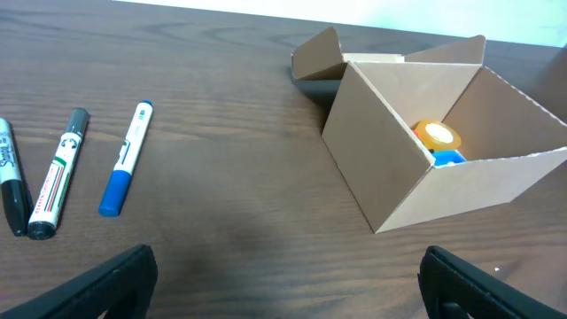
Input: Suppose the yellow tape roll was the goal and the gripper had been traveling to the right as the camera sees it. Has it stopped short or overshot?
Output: Stopped short
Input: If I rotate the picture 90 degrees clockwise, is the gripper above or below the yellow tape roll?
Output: Above
